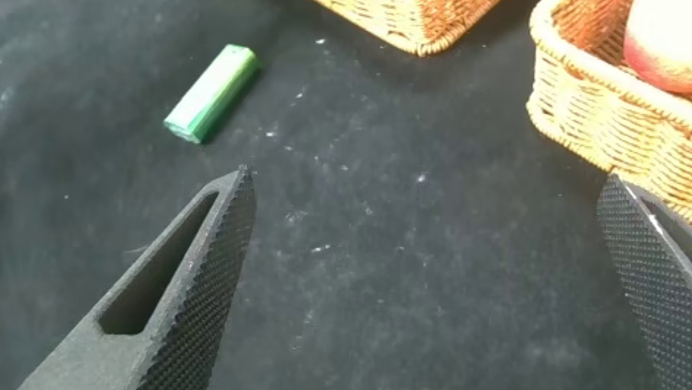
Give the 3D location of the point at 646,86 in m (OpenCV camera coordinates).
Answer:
(0.131, -0.047, 0.195)

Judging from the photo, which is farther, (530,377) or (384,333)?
(384,333)

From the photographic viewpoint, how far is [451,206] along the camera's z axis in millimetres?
273

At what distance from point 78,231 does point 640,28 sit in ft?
1.243

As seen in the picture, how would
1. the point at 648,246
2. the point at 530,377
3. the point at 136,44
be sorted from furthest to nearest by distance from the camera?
the point at 136,44 → the point at 530,377 → the point at 648,246

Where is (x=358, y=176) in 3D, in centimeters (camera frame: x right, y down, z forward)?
(0.9, -1.2, 30.5)

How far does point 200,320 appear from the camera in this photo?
0.315 feet

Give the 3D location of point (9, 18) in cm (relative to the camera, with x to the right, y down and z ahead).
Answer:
(-35.9, -18.9, 54.8)

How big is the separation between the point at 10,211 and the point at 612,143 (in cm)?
41.8

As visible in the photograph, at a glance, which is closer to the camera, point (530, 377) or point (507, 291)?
point (530, 377)

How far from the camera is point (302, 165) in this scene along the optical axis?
32.3 centimetres

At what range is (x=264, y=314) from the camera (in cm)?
27.3

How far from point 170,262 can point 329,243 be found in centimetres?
18.8

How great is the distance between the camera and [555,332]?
0.719 feet

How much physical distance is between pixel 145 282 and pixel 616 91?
20.7 cm

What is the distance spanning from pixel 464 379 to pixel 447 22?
0.238 m

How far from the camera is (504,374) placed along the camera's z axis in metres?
0.217

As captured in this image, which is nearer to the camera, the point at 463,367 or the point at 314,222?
the point at 463,367

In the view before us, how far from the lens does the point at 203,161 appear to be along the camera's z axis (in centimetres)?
35.2

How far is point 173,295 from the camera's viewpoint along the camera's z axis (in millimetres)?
90

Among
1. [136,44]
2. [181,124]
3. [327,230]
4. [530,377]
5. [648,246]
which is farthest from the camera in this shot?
[136,44]

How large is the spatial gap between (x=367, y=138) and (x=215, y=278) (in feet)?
0.741

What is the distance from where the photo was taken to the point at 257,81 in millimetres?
381
